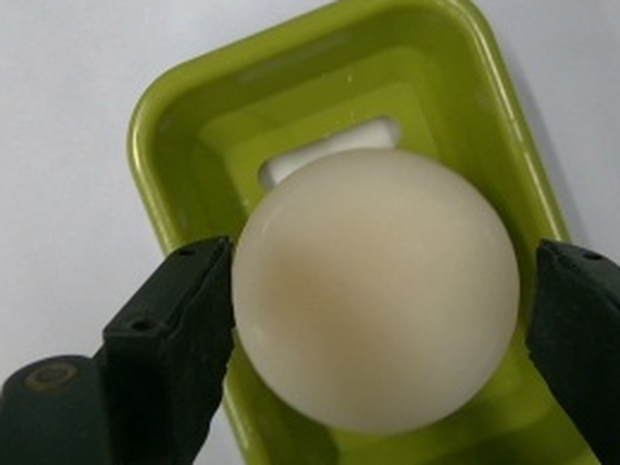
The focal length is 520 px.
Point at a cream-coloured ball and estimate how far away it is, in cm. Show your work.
Position in the image: (375, 263)
Opposite edges: (376, 151), (376, 432)
Size in pixels = 432 - 151 = 281 px
Actual size ≈ 6.3 cm
Depth = focal length * actual size / size in pixels = 520 * 6.3 / 281 = 11.7 cm
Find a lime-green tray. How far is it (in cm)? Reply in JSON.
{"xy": [389, 56], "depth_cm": 14.5}
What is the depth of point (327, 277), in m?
0.11
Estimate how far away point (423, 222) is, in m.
0.11
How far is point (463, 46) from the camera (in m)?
0.13
